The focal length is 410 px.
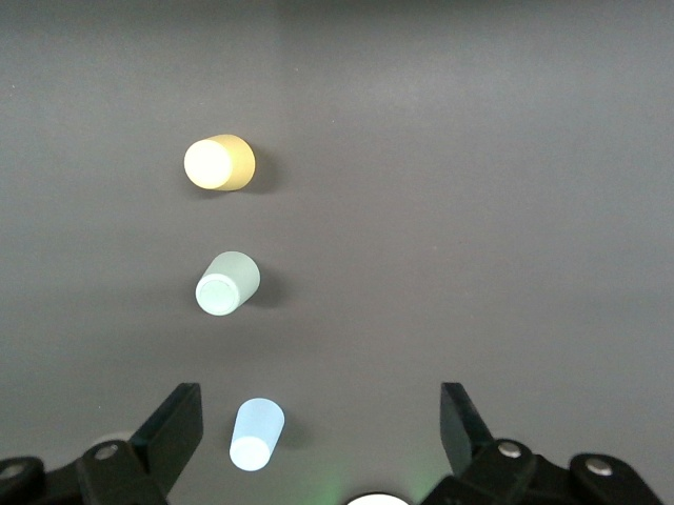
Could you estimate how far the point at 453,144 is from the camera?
55.3cm

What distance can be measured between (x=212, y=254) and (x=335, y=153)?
0.746 ft

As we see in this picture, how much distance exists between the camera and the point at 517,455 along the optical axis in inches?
3.96

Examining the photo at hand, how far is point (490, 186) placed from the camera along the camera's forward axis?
0.567m

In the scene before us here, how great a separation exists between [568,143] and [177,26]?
1.769 ft

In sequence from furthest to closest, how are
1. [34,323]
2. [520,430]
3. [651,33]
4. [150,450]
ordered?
[520,430]
[34,323]
[651,33]
[150,450]

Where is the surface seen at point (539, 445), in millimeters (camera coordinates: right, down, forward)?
(332, 318, 670)

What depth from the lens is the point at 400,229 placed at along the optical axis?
1.906 feet

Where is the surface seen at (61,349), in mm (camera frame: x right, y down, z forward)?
(-429, 148, 622)

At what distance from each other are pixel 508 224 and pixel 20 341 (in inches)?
29.56

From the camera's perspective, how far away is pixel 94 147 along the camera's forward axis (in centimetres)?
55.0

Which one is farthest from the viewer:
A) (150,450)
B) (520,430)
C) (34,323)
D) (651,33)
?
(520,430)

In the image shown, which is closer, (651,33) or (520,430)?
(651,33)

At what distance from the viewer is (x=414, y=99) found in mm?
538

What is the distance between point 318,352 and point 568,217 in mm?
416

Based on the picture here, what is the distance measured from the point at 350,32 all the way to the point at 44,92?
40.9 centimetres

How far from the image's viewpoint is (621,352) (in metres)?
0.630

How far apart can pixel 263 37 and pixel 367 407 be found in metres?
0.559

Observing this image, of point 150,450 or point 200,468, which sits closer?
point 150,450

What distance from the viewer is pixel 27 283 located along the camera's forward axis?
595 mm

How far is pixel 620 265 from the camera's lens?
0.596 m

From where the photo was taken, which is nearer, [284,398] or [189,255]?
[189,255]

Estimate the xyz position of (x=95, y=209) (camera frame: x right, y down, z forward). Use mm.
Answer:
(-345, -62, 571)
